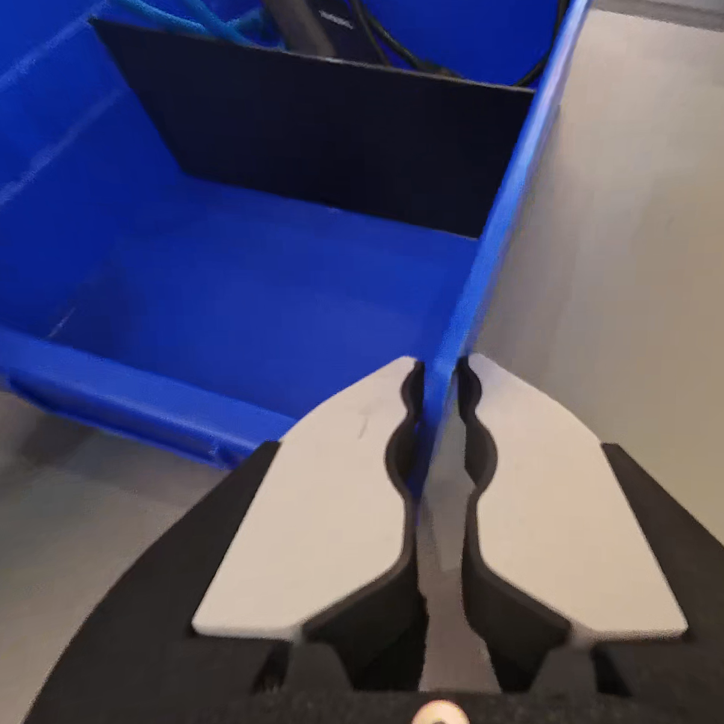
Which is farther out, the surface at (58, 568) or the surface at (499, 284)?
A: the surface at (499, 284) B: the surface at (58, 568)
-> A
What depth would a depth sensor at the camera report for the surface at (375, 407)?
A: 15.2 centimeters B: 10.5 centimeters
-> B
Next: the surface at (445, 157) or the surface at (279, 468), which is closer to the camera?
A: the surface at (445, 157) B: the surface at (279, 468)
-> B
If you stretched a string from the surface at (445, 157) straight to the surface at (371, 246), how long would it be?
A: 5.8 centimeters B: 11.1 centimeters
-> A
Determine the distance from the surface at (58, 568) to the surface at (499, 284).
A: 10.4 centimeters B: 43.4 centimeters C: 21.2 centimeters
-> C
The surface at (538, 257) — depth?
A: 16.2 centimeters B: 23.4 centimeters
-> B
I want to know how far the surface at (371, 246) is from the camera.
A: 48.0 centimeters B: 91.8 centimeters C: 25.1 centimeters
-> C
